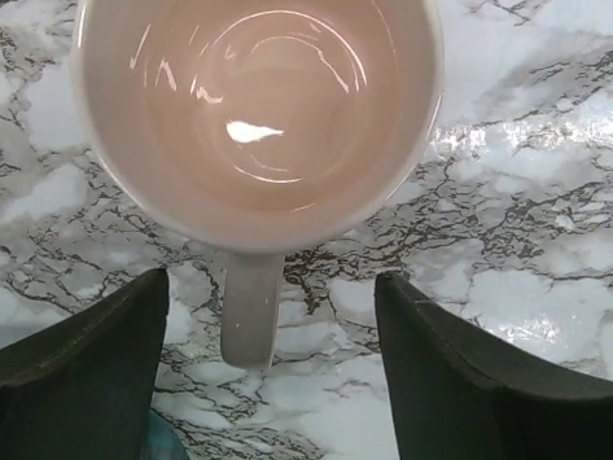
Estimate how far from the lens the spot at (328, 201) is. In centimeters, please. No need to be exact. Close to 13 centimeters.
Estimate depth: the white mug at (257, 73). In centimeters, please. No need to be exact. That's 20 centimeters.
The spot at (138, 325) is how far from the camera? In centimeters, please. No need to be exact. It's 12 centimeters away.
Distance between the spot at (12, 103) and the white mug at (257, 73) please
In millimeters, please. Straight line: 104 millimeters.
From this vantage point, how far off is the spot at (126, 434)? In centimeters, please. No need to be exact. The depth is 11 centimeters.
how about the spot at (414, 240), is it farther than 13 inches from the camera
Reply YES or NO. NO
